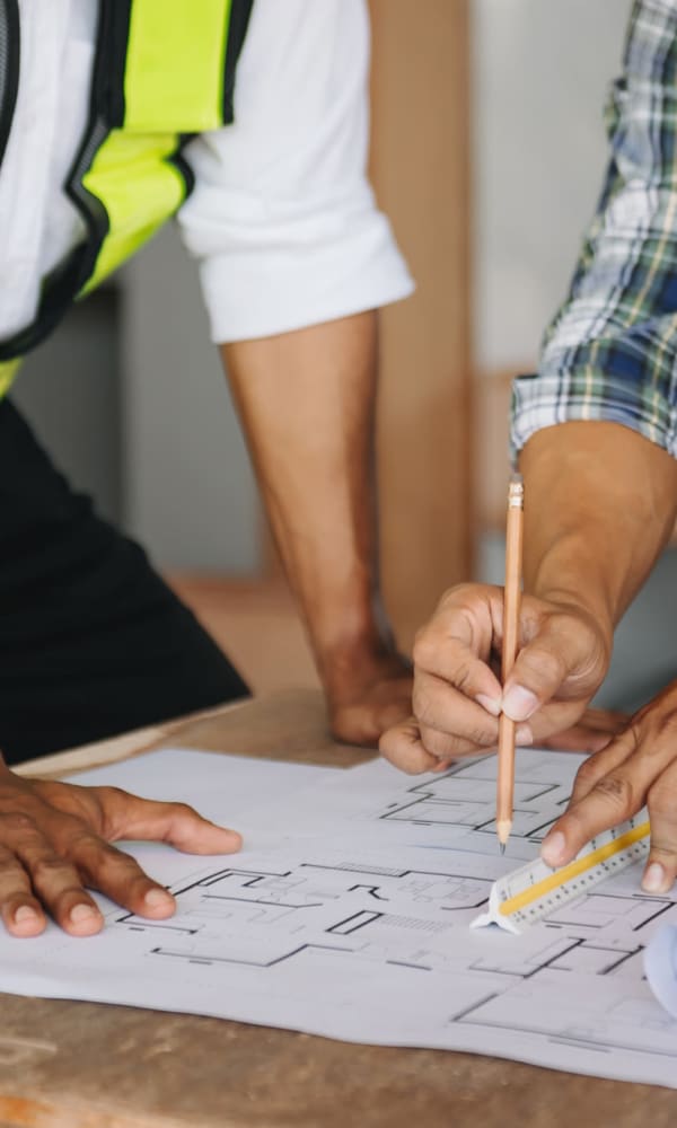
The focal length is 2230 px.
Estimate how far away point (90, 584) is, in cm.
149.7
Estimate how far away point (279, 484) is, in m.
1.418
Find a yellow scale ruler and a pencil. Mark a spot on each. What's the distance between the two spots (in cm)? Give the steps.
Yellow scale ruler: at (564, 881), depth ≈ 100.1 cm
Pencil: at (510, 657), depth ≈ 103.4 cm
Offset in the image plane ≈ 10.2 cm
Depth offset = 103.4 - 100.1 = 3.3 cm
Straight-line distance = √(offset in the image plane² + depth offset²) = √(10.2² + 3.3²) = 10.7 cm
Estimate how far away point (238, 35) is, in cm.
131.5
